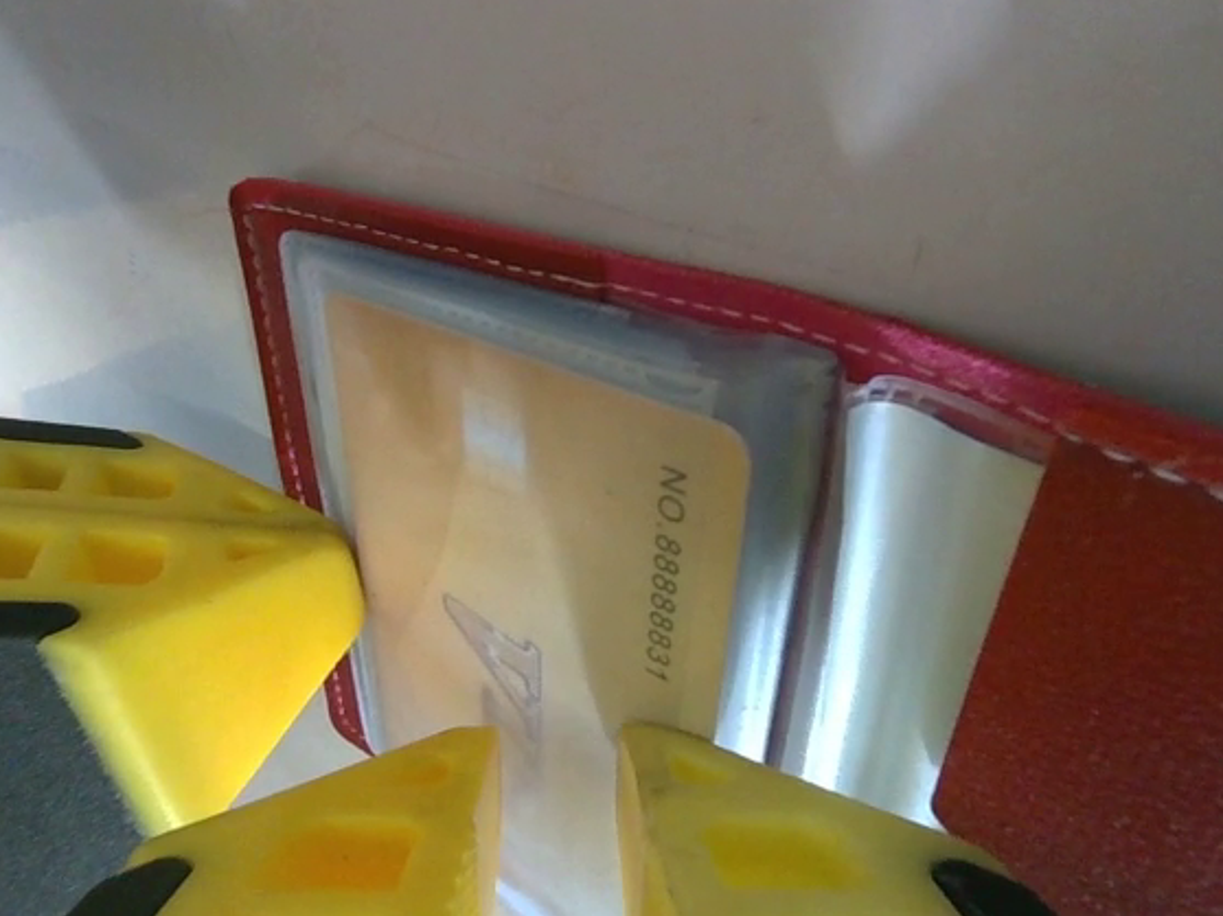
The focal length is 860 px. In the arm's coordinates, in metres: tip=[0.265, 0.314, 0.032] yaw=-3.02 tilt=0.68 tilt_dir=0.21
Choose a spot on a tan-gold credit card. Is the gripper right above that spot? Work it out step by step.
Tan-gold credit card: at (509, 509)
Spot straight below the gripper: (591, 737)
Gap right in the image ≈ -0.012 m
Gap up in the image ≈ 0.026 m
Image right, in the arm's axes = (cos(yaw), sin(yaw)) = (cos(-3.02), sin(-3.02)) = (-0.993, -0.121)
Image up, in the arm's axes = (-sin(yaw), cos(yaw)) = (0.121, -0.993)
Move = gap right × image right + gap up × image up = -0.012 × (-0.993, -0.121) + 0.026 × (0.121, -0.993) = (0.015, -0.024) m
Target = tip + move = (0.265, 0.314) + (0.015, -0.024) = (0.280, 0.290) m
Distance to move = √(0.015² + (-0.024)²) = 0.028 m
Lined up (within 0.02 m)? 0.028 ≥ 0.02, so no
